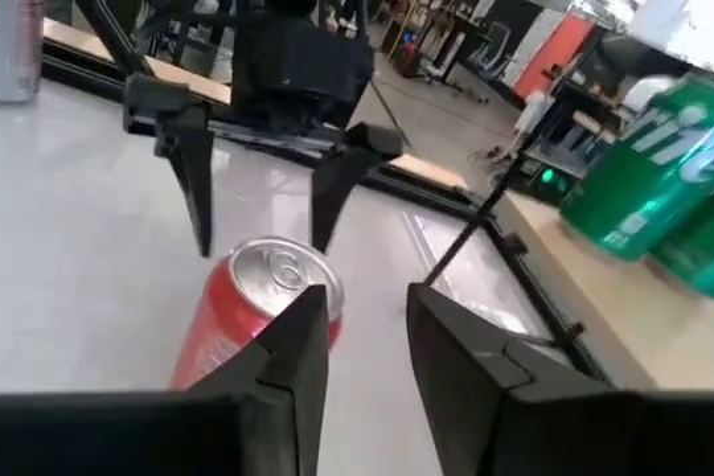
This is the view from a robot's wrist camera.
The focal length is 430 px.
Q: How far must I push the gripper forward so the fingertips line up with the can located at (253,317)?
A. 3 inches
B. 2 inches
A: B. 2 inches
Q: Looking at the image, is the can located at (253,317) situated on the gripper's left or right?
A. left
B. right
A: A. left
